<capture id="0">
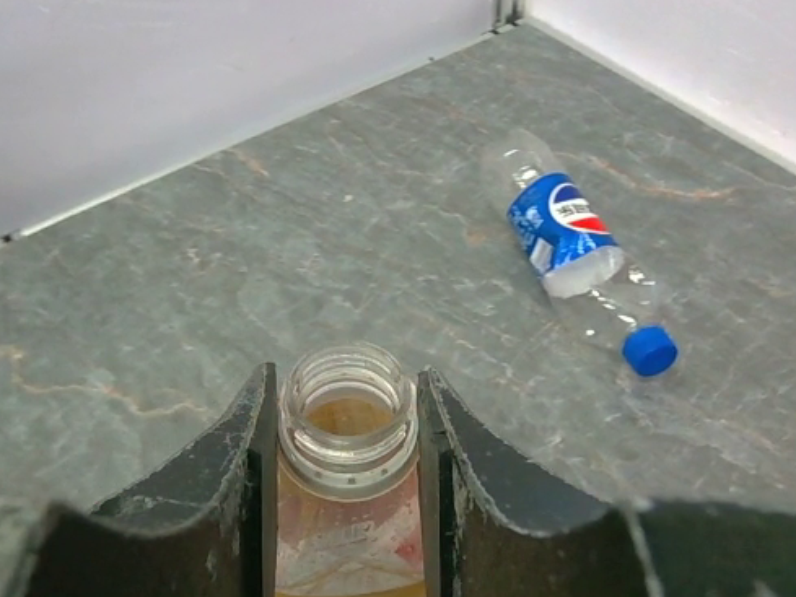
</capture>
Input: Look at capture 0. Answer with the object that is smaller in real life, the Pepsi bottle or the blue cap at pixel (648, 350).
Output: blue cap
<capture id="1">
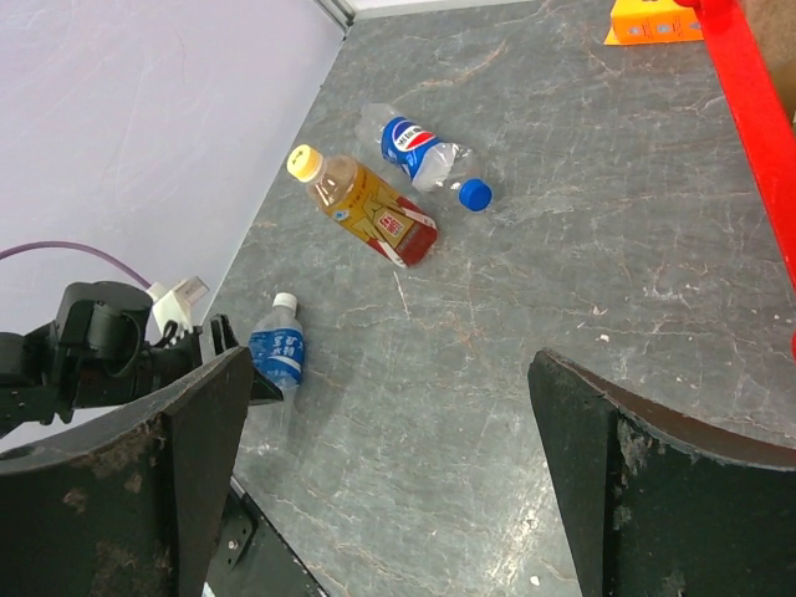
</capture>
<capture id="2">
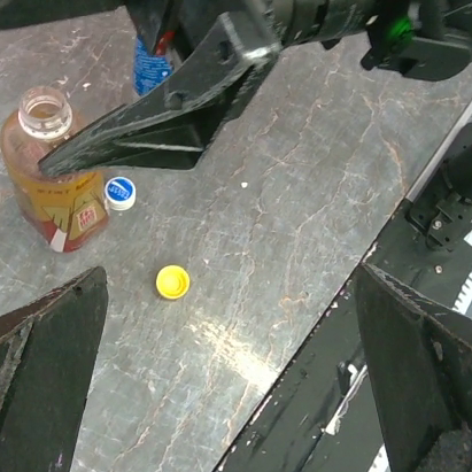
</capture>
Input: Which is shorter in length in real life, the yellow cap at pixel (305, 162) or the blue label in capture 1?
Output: yellow cap
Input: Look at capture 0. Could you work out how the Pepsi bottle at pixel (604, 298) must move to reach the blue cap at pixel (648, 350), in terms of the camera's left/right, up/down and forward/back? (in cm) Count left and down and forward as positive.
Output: -0.3, 3.3, -6.4
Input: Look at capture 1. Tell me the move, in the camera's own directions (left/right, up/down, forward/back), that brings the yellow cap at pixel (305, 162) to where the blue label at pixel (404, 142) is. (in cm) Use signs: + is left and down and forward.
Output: -9.1, -5.5, 11.6
